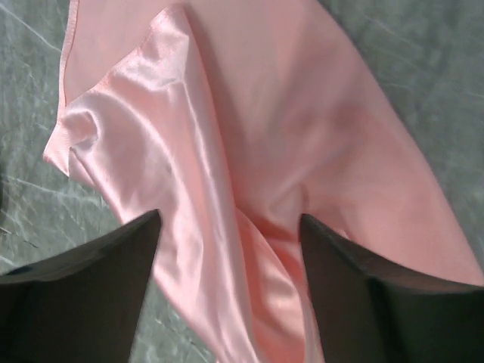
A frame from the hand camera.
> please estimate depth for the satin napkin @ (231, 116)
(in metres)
0.227
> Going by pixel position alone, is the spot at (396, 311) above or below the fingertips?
below
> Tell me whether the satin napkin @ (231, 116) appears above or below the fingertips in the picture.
above
